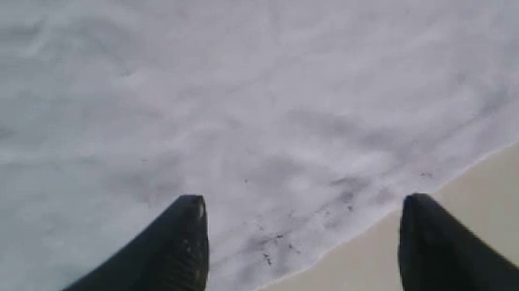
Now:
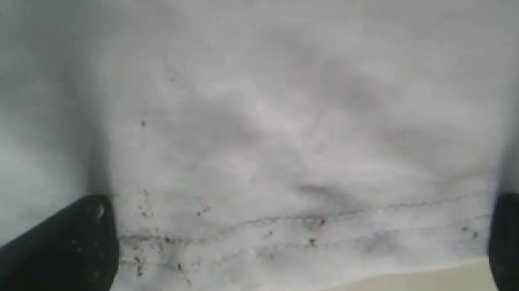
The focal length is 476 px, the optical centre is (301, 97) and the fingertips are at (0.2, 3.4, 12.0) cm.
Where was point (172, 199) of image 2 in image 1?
[274, 213]
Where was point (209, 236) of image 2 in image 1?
[299, 225]
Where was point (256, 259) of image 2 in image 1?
[326, 229]
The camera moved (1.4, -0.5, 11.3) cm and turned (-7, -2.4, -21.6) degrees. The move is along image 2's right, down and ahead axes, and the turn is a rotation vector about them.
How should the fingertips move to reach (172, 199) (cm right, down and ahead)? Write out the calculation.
Same point in image 1: (274, 213)
Lens distortion: small
Without the rotation = (274, 213) rotated by (7, 2.4, 21.6) degrees = (265, 140)
Parallax in x = 265 - 172 = 93 px
Pixels from centre = 265 - 301 = -36 px
Depth = (focal length × move right - pixels from centre × move ahead) / parallax = (476 × 1.4 - (-36) × 11.3) / 93 = (666.4 - (-406.8)) / 93 = 1073.2 / 93 = 11.5 cm
Right of the camera = (x - centre x) × depth / focal length = (172 - 301) × 11.5 / 476 = -3.1 cm
Down from the camera = (y - centre y) × depth / focal length = (199 - 97) × 11.5 / 476 = 2.5 cm
From the fingertips = (right, down, depth) - fingertips = (-3.1, 2.5, 11.5) - (0.2, 3.4, 12.0) = (-3.3, -0.9, -0.5) cm
Is that point where the fingertips would close? maybe
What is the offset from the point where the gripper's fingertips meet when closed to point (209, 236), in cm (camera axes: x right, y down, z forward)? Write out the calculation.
Same point in image 1: (299, 225)
Lens distortion: small
Without the rotation = (299, 225) rotated by (7, 2.4, 21.6) degrees = (283, 160)
Parallax in y = 160 - 236 = -76 px
Pixels from centre = 160 - 97 = 63 px
Depth = (focal length × move down - pixels from centre × move ahead) / parallax = (476 × (-0.5) - 63 × 11.3) / (-76) = (-238 - 711.9) / (-76) = -949.9 / (-76) = 12.5 cm
Right of the camera = (x - centre x) × depth / focal length = (209 - 301) × 12.5 / 476 = -2.4 cm
Down from the camera = (y - centre y) × depth / focal length = (236 - 97) × 12.5 / 476 = 3.7 cm
From the fingertips = (right, down, depth) - fingertips = (-2.4, 3.7, 12.5) - (0.2, 3.4, 12.0) = (-2.6, 0.3, 0.5) cm
Is that point where the fingertips would close? maybe
